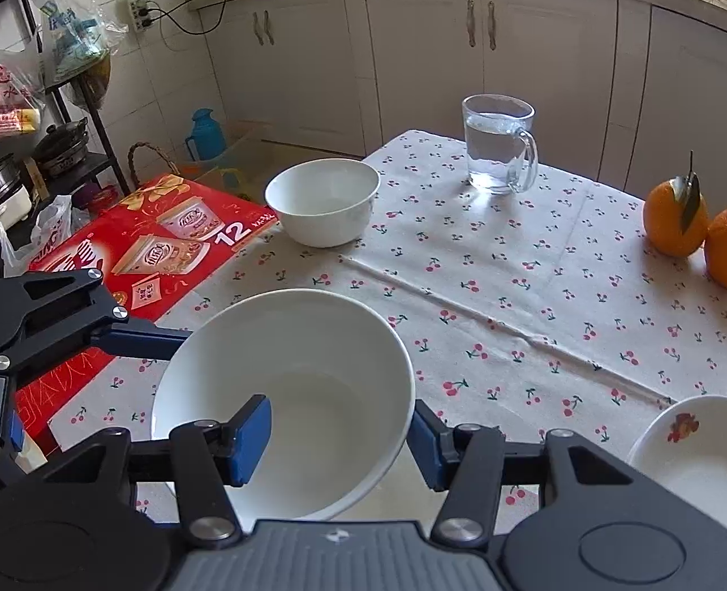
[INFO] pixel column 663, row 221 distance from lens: 34.2 cm.
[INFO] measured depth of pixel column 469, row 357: 30.4 cm.
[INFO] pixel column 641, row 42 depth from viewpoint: 72.5 cm.
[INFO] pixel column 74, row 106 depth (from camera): 116.8 cm.
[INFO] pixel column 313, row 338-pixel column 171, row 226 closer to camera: Pixel column 313, row 338.
